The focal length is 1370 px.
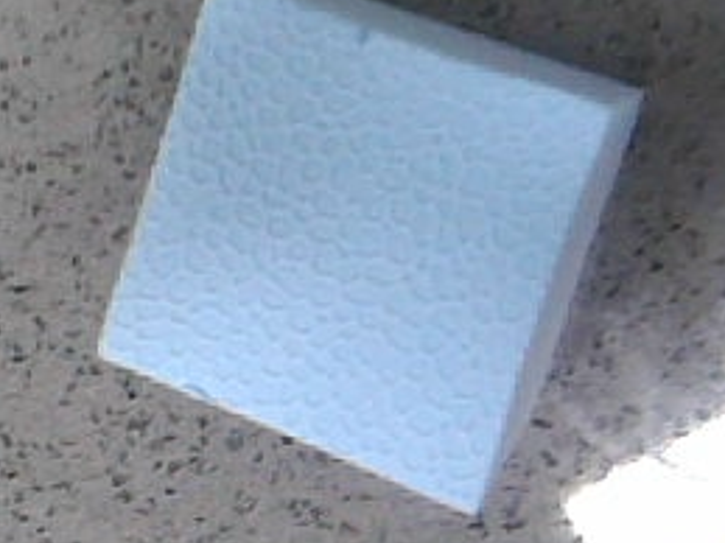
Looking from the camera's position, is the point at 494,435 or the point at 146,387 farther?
the point at 146,387

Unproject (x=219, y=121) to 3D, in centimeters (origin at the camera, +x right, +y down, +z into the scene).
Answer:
(-2.0, -2.1, 19.2)

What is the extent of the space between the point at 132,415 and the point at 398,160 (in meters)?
0.10

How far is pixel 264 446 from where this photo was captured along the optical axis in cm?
26.3

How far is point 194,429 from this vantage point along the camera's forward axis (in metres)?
0.27

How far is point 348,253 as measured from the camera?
19.0cm

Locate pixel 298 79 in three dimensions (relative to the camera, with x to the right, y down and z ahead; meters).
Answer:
(-0.009, -0.026, 0.188)

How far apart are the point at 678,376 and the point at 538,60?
0.200 feet

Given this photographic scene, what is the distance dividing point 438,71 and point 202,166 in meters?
0.04

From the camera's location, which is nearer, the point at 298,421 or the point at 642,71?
the point at 298,421

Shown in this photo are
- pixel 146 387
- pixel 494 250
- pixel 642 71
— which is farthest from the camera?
pixel 146 387

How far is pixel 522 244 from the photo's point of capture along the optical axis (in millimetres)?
183

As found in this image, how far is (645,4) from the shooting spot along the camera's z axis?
23.2 centimetres

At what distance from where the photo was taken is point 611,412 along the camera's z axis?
24.5cm

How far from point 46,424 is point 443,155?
4.88 inches

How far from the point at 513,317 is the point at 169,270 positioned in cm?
4.9

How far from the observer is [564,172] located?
0.18 metres

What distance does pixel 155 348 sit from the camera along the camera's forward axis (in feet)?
0.65

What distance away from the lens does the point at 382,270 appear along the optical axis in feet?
0.62

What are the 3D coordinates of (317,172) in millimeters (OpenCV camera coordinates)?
(-6, -14, 189)

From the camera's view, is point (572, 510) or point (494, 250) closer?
point (494, 250)

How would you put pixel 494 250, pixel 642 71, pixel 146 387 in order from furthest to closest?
pixel 146 387, pixel 642 71, pixel 494 250

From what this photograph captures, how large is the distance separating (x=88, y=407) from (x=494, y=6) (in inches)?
4.33
